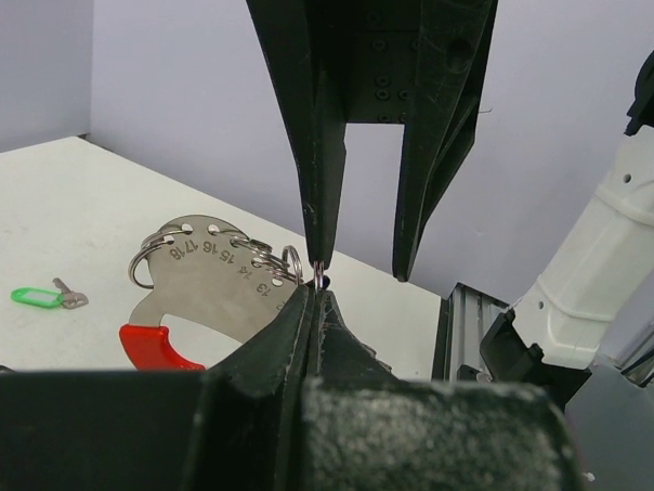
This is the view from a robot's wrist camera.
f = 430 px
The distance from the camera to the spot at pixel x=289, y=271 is 5.9 in.
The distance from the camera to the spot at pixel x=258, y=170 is 29.0 in.
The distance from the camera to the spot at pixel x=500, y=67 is 22.4 in.
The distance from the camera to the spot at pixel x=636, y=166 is 11.8 in.
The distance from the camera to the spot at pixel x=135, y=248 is 21.6 in.
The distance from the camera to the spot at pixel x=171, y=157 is 30.6 in.
